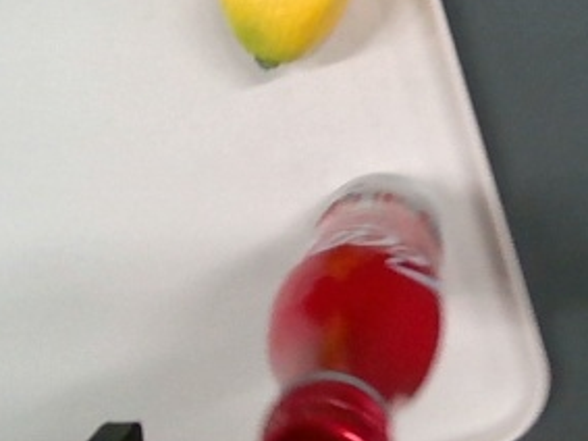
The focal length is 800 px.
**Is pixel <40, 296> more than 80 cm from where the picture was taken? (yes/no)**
No.

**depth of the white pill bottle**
Not visible.

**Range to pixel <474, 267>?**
34 cm.

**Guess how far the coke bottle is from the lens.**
21 cm.

